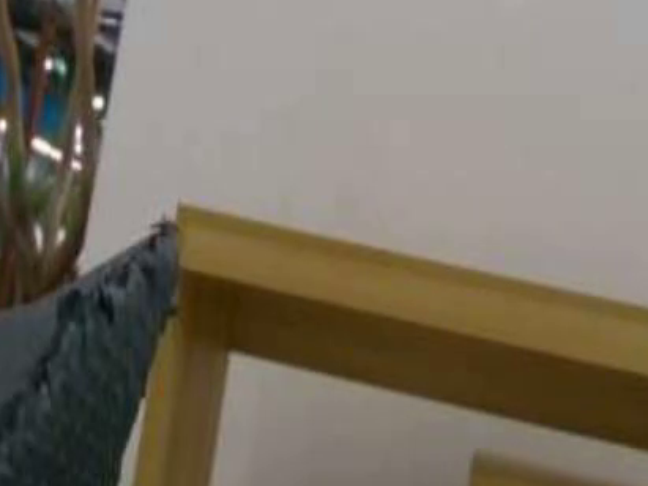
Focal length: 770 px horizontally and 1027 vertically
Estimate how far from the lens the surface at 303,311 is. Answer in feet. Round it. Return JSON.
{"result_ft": 6}

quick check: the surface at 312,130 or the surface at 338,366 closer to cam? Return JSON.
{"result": "surface at 338,366"}

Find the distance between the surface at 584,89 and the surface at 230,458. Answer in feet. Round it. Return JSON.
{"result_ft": 4}

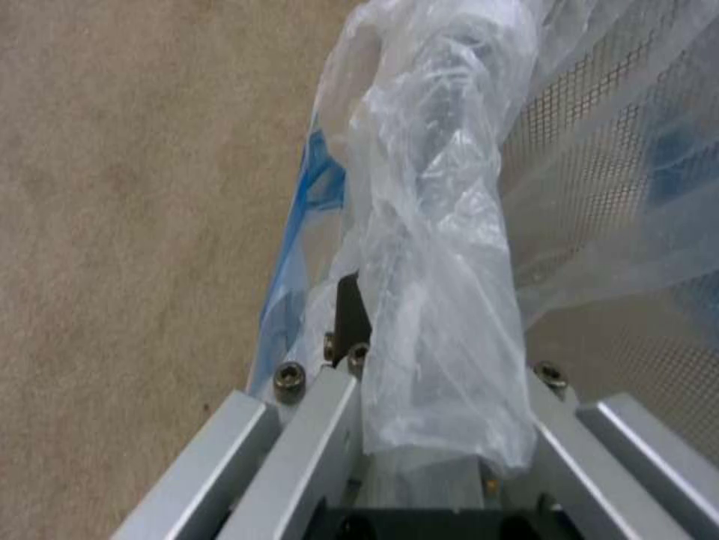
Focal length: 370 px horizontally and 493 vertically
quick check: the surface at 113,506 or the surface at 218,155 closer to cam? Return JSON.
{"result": "surface at 113,506"}

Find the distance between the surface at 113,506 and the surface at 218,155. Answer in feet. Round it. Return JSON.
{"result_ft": 1}

